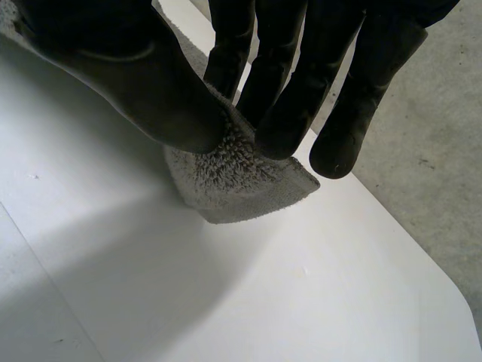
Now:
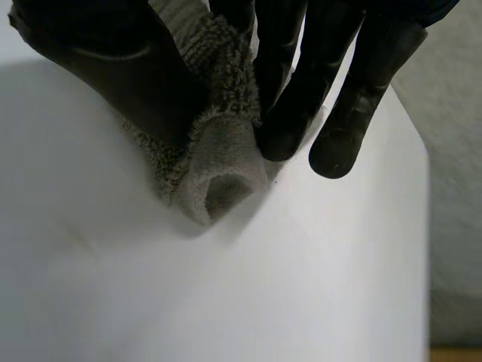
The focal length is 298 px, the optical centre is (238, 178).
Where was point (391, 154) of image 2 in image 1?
[428, 349]
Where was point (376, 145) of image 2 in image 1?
[408, 350]
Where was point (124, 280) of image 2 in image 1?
out of view
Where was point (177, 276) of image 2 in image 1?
out of view
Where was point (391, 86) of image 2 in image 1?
[404, 230]
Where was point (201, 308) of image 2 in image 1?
out of view
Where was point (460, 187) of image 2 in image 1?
out of view
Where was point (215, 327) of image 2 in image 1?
out of view
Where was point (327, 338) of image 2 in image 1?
out of view
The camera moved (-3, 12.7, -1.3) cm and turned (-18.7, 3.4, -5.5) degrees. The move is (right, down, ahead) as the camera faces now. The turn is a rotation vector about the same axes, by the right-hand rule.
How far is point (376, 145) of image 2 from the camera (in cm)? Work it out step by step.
In image 1: (408, 350)
Lens distortion: small
With the camera's turn undone = (408, 350) rotated by (18.7, -3.4, 5.5) degrees = (356, 247)
Shift in y = 247 - 145 = 102 px
Pixels from centre = 247 - 178 = 69 px
Depth = (focal length * move down - pixels from centre * move ahead) / shift = (298 * 12.7 - 69 * (-1.3)) / 102 = (3784.6 - (-89.7)) / 102 = 3874.3 / 102 = 38.0 cm
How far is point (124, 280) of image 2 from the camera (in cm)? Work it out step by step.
In image 1: out of view, so can't triangulate
Estimated depth ≈ 12.8 cm
